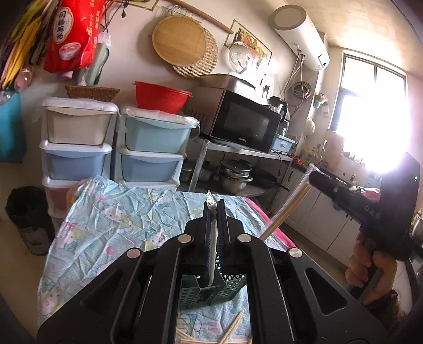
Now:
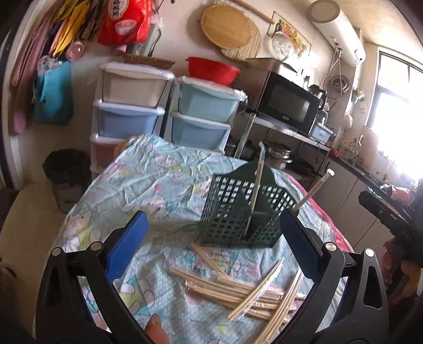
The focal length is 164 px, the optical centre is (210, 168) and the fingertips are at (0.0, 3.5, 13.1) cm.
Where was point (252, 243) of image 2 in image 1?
[210, 301]
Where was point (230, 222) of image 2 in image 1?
[184, 290]
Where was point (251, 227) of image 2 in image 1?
[206, 292]
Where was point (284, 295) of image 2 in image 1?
[247, 342]
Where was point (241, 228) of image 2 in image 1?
[195, 296]
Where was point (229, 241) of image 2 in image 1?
[187, 304]
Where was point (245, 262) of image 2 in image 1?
[205, 321]
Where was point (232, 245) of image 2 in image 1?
[190, 307]
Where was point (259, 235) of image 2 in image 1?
[217, 294]
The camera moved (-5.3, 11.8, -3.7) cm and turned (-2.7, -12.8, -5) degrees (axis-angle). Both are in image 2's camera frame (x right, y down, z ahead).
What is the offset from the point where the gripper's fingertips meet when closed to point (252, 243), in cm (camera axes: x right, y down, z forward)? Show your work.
Match in image 1: (210, 301)
Lens distortion: too large to triangulate
Depth by eye ≈ 31.1 cm
Right of the camera ≈ 8.8 cm
Down from the camera ≈ 15.6 cm
From the fingertips = (right, down, depth) - fingertips = (8.8, 15.6, 31.1) - (0.0, 3.5, 13.1) = (8.8, 12.1, 18.0) cm
Would closing now pinch that exact spot? no
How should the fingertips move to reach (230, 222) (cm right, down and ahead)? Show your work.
Match in image 1: (184, 290)
Lens distortion: too large to triangulate
Depth by eye ≈ 27.3 cm
Right of the camera ≈ 3.3 cm
Down from the camera ≈ 9.3 cm
From the fingertips = (right, down, depth) - fingertips = (3.3, 9.3, 27.3) - (0.0, 3.5, 13.1) = (3.3, 5.8, 14.2) cm
Would closing now pinch that exact spot? no
